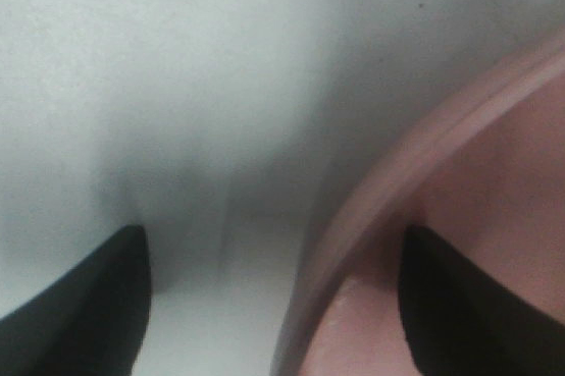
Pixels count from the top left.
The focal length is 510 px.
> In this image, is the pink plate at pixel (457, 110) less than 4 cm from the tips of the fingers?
No
